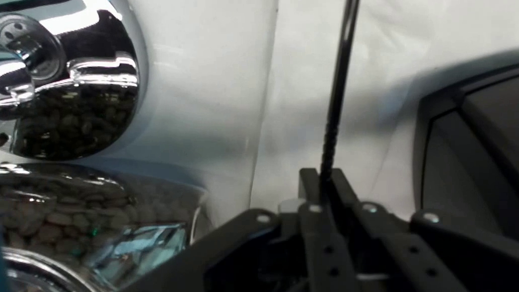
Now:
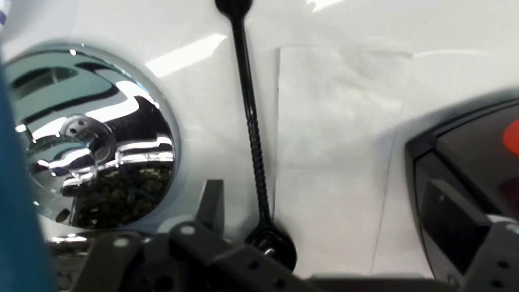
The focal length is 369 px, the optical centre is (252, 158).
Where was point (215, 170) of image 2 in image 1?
[189, 103]
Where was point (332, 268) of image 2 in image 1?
hidden
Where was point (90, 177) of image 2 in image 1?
[29, 97]
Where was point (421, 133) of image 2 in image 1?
[443, 87]
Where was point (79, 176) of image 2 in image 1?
[17, 96]
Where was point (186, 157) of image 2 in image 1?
[154, 84]
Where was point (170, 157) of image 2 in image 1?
[134, 82]
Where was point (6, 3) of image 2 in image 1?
out of view
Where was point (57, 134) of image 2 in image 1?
out of view
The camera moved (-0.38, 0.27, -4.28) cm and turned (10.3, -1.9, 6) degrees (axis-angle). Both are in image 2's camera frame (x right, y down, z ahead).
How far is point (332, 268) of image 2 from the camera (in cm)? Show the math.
Same point in image 1: hidden, so can't triangulate
Estimated depth ≈ 30.5 cm
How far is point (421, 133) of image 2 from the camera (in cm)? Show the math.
Same point in image 1: (443, 87)
Lens distortion: small
Without the rotation = (443, 87) rotated by (-10.3, 1.9, -6) degrees = (449, 133)
Shift in x = 449 − 421 = 28 px
Pixels from centre = 449 − 252 = 197 px
Depth = (focal length × move right − pixels from centre × move ahead) ÷ shift = (369 × (-0.38) − 197 × (-4.28)) ÷ 28 = (-140.22 − (-843.16)) ÷ 28 = 702.94 ÷ 28 = 25.1 cm
